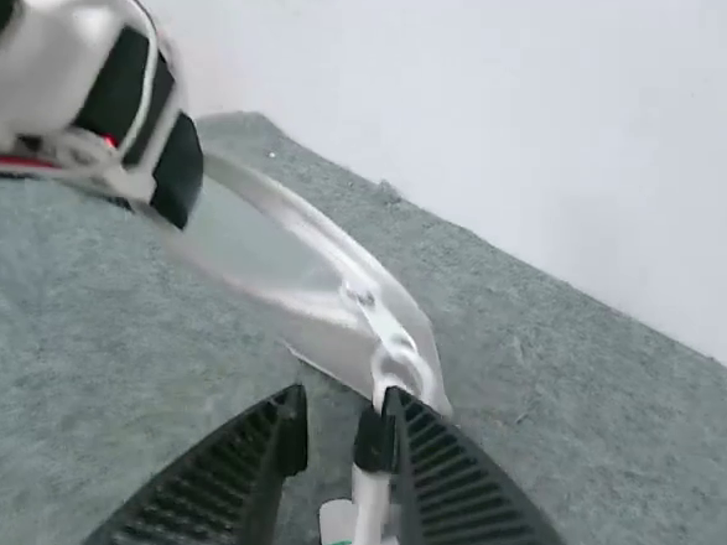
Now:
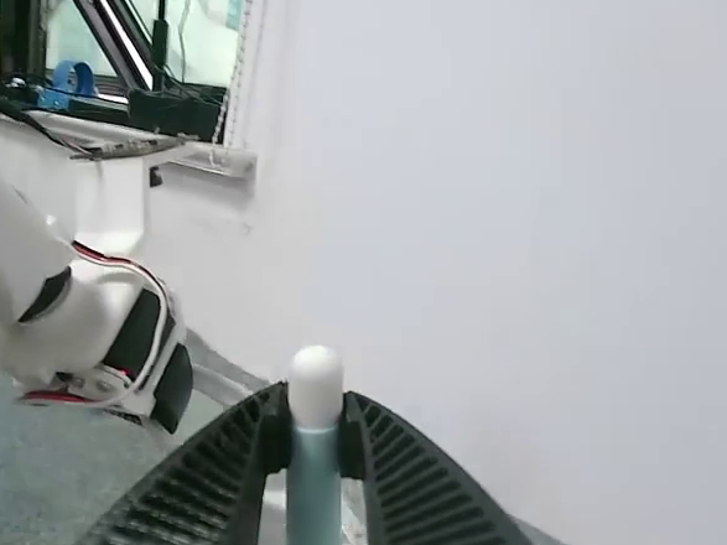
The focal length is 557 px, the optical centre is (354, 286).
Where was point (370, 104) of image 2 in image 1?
out of view
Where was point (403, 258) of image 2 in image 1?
[519, 5]
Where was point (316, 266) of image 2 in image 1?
[404, 25]
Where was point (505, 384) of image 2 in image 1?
[642, 171]
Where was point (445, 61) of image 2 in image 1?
out of view
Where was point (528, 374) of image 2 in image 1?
[675, 158]
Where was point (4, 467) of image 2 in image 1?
[86, 262]
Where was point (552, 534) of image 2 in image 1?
[673, 339]
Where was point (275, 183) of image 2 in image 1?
out of view
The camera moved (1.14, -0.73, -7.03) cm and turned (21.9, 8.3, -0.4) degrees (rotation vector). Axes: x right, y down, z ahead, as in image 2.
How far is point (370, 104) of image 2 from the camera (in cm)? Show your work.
Same point in image 1: out of view, so can't triangulate
Depth ≈ 59.1 cm
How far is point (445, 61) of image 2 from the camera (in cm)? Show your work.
Same point in image 1: out of view, so can't triangulate
Depth ≈ 54.3 cm
